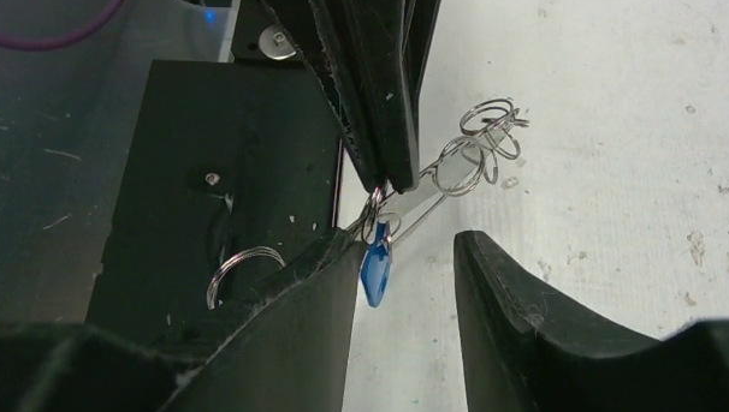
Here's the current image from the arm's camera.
Query: Work out which of the spot at pixel (510, 252) and the spot at pixel (258, 304) is closer to the camera.
A. the spot at pixel (510, 252) B. the spot at pixel (258, 304)
Result: B
Query: Work out which of the spot at pixel (513, 310) and the spot at pixel (320, 131) is closer to the camera.
A. the spot at pixel (513, 310) B. the spot at pixel (320, 131)
Result: A
Query: Work out which of the spot at pixel (384, 180) and the spot at pixel (636, 99) is closer to the camera.
A. the spot at pixel (636, 99) B. the spot at pixel (384, 180)
Result: B
